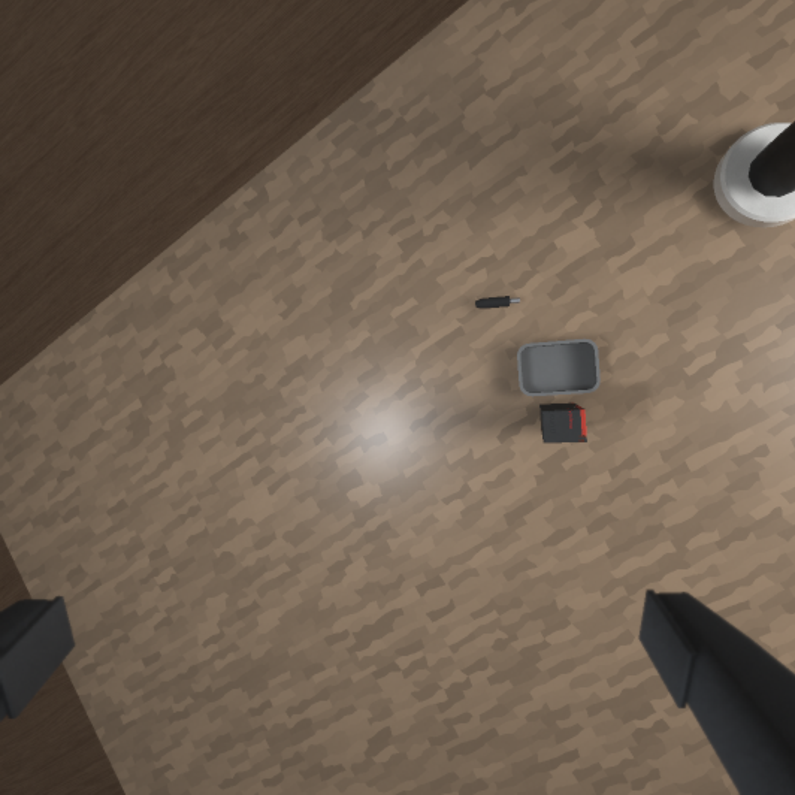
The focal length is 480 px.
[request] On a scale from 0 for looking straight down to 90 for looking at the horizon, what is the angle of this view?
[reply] 16°.
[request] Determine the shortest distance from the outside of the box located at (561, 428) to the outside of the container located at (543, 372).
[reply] 9 millimeters.
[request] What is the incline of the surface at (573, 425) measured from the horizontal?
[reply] 0°.
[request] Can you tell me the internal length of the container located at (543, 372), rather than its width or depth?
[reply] 71 millimeters.
